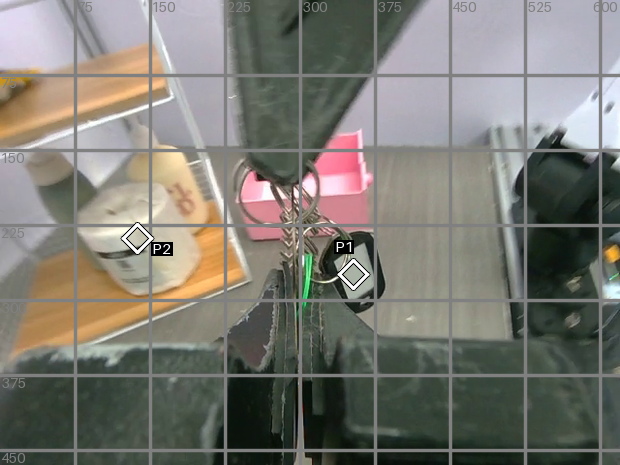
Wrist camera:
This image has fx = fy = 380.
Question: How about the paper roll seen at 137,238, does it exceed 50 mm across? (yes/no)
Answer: Yes

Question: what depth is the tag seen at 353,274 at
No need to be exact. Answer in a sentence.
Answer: Its depth is about 152 mm.

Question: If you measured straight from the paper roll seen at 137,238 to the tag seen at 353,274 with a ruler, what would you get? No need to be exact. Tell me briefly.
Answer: Approximately 335 mm.

